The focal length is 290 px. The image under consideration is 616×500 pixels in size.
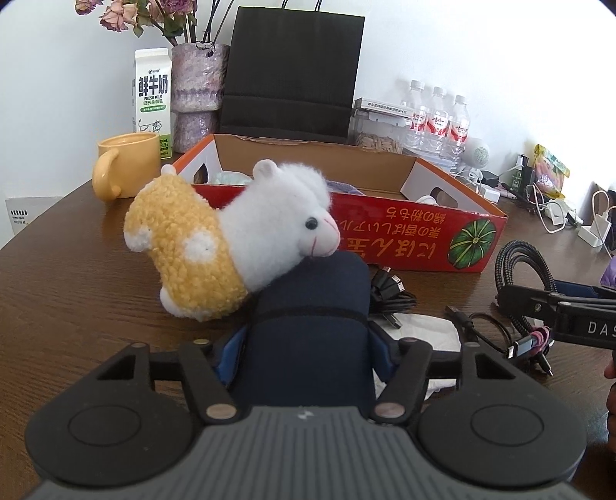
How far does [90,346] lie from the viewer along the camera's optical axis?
142mm

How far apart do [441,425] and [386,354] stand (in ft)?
0.190

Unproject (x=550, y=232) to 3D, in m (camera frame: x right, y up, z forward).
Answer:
(0.552, 0.056, 0.475)

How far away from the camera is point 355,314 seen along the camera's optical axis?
0.445ft

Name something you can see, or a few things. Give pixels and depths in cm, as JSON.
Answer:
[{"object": "yellow mug", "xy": [123, 165], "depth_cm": 30.5}, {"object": "navy pouch", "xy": [308, 308], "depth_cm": 13.8}]

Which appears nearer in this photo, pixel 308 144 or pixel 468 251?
pixel 468 251

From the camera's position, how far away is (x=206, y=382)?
7.0cm

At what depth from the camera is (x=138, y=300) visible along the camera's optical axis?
0.607ft

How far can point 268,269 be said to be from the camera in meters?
0.157

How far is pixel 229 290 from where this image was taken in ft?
0.508

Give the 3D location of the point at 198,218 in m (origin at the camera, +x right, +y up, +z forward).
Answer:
(-0.059, 0.021, 0.149)

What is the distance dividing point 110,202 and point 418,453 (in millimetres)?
413

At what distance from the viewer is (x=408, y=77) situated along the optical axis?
0.561 m

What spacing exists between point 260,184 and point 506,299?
0.620 feet

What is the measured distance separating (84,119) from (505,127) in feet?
3.892

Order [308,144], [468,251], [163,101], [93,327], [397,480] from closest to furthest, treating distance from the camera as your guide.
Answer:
1. [397,480]
2. [93,327]
3. [468,251]
4. [308,144]
5. [163,101]

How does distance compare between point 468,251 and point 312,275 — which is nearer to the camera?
point 312,275

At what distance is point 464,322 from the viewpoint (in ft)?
0.660
